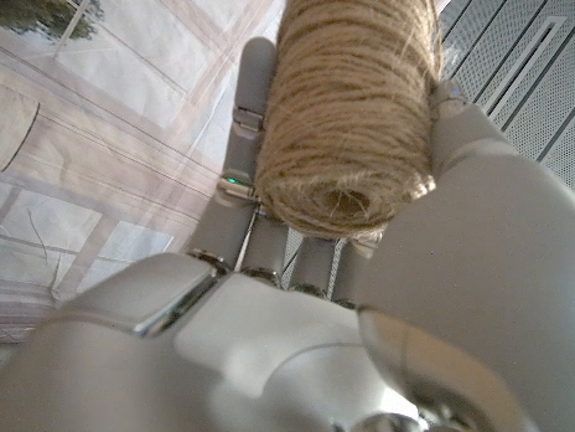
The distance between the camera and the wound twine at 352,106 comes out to 8.3 cm.
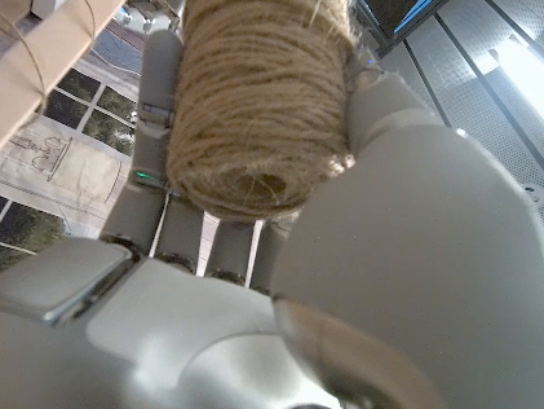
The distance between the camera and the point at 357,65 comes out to 9.9 cm.
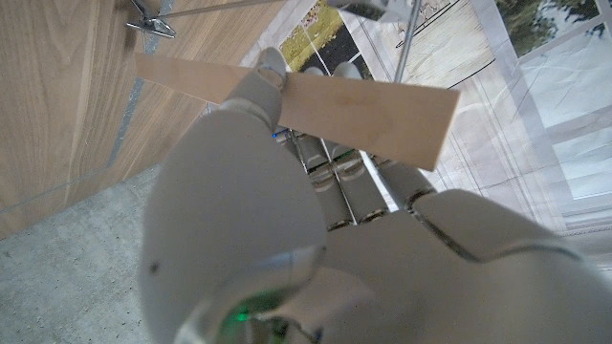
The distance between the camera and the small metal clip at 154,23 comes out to 28.4 cm.
